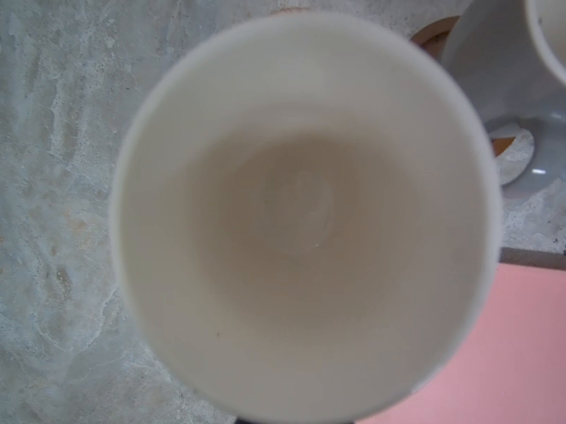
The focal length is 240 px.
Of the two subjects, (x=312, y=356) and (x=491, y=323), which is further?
(x=491, y=323)

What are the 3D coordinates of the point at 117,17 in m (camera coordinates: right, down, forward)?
(-0.141, -0.156, 0.216)

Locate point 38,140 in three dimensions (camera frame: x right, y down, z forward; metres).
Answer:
(-0.220, -0.061, 0.223)

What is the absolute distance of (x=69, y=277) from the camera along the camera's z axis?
0.735 ft

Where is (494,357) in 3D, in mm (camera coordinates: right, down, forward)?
(189, 121, 201)

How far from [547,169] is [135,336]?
1.019 ft

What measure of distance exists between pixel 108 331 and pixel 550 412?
41.3 cm

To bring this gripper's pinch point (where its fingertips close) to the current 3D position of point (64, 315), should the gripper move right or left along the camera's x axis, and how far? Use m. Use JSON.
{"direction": "left", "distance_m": 0.209}

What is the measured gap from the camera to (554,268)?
0.642ft

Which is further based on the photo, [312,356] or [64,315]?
[64,315]

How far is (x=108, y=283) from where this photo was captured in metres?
0.222

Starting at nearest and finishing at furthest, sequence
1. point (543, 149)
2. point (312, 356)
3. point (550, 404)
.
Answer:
point (312, 356), point (543, 149), point (550, 404)

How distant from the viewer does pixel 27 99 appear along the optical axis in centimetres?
22.2

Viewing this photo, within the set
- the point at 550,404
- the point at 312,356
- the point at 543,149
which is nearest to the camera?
the point at 312,356

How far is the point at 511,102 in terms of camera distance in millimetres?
115

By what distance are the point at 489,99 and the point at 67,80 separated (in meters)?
0.316

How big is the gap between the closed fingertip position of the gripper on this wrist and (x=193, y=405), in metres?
0.194

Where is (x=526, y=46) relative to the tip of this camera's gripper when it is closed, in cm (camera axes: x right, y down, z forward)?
(9.5, -11.7, 0.5)

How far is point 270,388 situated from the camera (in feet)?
0.191

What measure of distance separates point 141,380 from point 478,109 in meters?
0.332

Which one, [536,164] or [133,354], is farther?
[133,354]

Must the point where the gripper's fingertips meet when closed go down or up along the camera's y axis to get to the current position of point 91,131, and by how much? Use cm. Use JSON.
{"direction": "up", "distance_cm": 12.2}

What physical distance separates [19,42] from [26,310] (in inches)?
8.98

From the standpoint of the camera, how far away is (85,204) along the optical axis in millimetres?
221

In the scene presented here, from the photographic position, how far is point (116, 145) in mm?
218

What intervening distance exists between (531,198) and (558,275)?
0.067 m

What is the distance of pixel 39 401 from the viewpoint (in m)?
0.229
